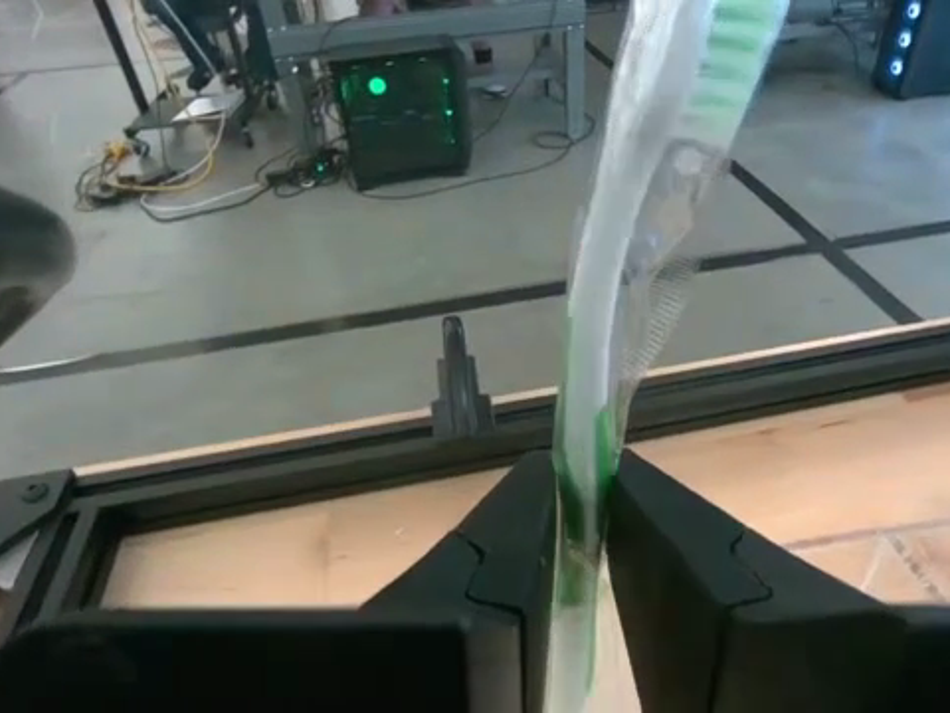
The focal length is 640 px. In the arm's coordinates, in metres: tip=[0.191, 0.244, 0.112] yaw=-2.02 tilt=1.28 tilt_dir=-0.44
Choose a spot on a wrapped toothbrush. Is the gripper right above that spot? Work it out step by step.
Wrapped toothbrush: pixel (650, 236)
Where the gripper would land: (583, 474)
Offset right in the image ≈ 0.009 m
Offset up in the image ≈ 0.002 m
Image right, in the arm's axes = (cos(yaw), sin(yaw)) = (cos(-2.02), sin(-2.02)) = (-0.434, -0.901)
Image up, in the arm's axes = (-sin(yaw), cos(yaw)) = (0.901, -0.434)
Move = offset right × image right + offset up × image up = 0.009 × (-0.434, -0.901) + 0.002 × (0.901, -0.434) = (-0.002, -0.009) m
Goal = tip + move = (0.191, 0.244) + (-0.002, -0.009) = (0.189, 0.235) m
Length of the move = √((-0.002)² + (-0.009)²) = 0.009 m
Lined up (within 0.02 m)? 0.009 < 0.02, so yes
